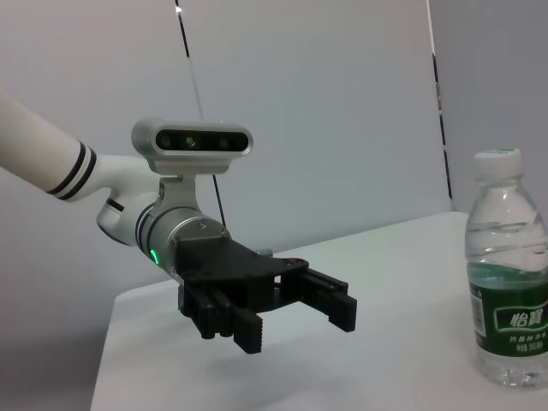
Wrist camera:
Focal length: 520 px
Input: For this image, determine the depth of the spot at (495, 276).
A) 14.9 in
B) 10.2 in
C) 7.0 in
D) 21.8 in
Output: A
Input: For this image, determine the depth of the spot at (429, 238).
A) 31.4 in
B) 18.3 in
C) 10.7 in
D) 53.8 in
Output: A
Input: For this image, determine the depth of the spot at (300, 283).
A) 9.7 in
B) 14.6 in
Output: B
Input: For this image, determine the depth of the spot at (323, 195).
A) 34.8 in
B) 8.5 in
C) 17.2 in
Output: A
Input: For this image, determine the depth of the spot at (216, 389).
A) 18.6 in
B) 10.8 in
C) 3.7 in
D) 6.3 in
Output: A
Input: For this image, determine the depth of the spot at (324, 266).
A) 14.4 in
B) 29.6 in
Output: B
